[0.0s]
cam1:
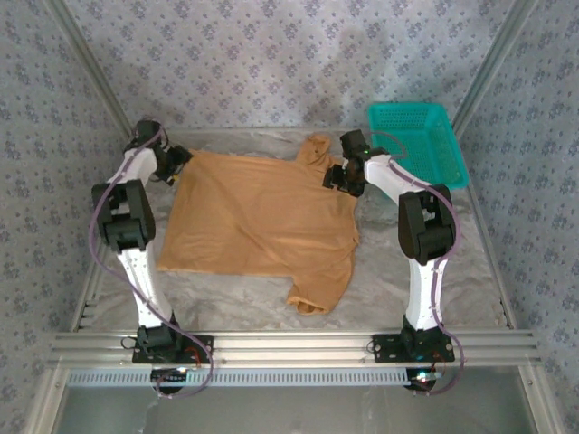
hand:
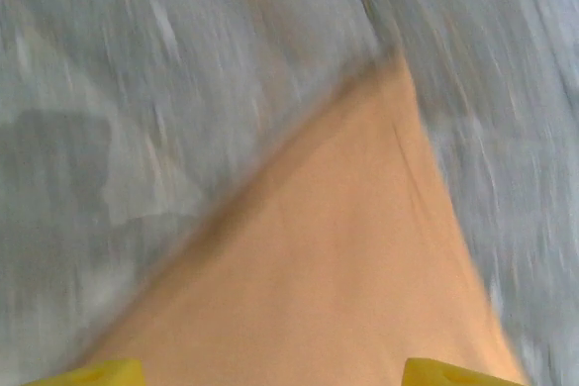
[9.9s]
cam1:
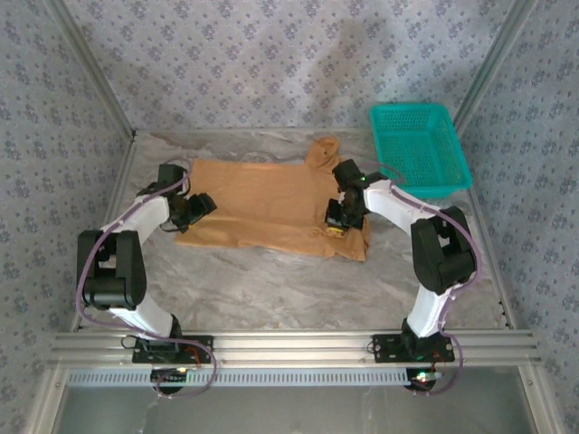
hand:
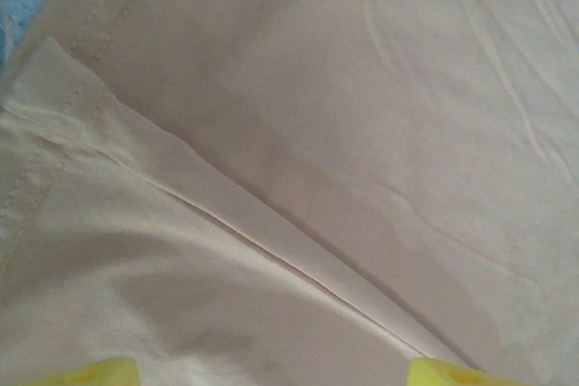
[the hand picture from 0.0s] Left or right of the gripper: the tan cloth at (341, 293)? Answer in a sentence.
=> To center on the tan cloth at (341, 293), the arm must translate right.
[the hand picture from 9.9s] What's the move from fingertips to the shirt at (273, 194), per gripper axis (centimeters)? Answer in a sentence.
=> In the tool frame, the shirt at (273, 194) is offset from the fingertips by 0.0 centimetres right, 2.4 centimetres up and 6.3 centimetres forward.
